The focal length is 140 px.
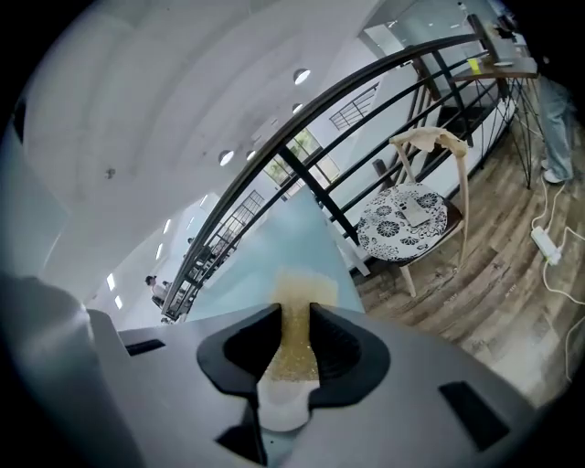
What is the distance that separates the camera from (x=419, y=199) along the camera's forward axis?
0.481 m

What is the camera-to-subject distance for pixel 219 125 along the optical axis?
3.301 metres

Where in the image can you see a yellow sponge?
(297, 307)

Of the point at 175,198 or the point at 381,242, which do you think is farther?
the point at 175,198

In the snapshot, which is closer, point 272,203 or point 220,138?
point 272,203

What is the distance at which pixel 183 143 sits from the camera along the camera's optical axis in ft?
8.509

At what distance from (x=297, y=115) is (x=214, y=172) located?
16.380 feet

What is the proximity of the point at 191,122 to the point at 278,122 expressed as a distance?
3.535 metres

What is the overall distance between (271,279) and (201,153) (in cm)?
488.0

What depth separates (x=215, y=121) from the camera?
3.034 meters

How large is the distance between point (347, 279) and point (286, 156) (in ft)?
2.295

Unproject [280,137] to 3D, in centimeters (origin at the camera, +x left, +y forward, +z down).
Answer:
(8.0, 60.0, -49.1)

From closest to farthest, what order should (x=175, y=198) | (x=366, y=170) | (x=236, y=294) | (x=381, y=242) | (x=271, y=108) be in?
(x=236, y=294), (x=381, y=242), (x=366, y=170), (x=175, y=198), (x=271, y=108)

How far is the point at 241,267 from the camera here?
552 mm

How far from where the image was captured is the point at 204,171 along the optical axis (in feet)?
12.434

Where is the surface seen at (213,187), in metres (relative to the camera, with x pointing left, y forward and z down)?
(3.045, 4.532, -1.807)

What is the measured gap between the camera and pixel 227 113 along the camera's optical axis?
318.0 centimetres

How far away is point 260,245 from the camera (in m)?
0.543
